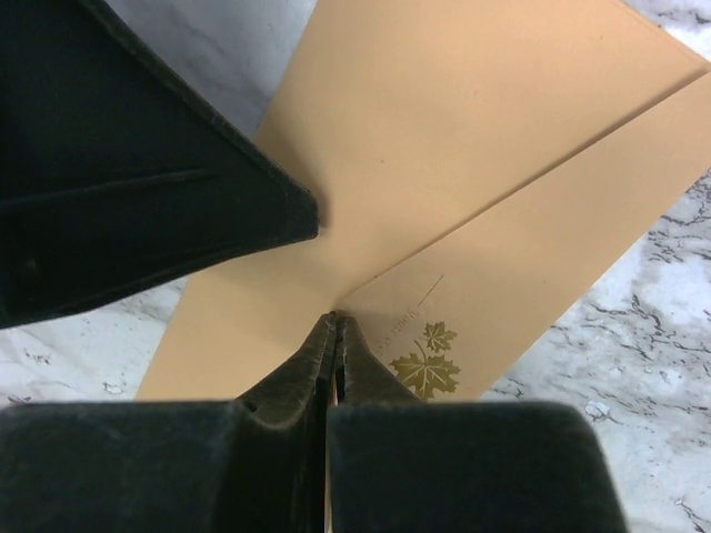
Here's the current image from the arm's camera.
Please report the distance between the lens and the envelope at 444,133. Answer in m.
0.123 meters
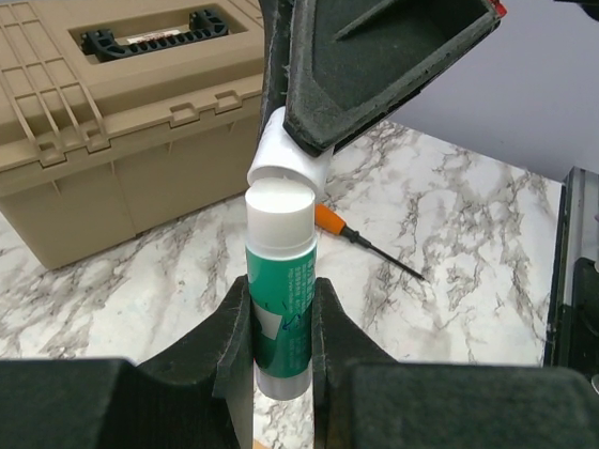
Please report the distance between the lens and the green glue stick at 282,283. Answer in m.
0.110 meters
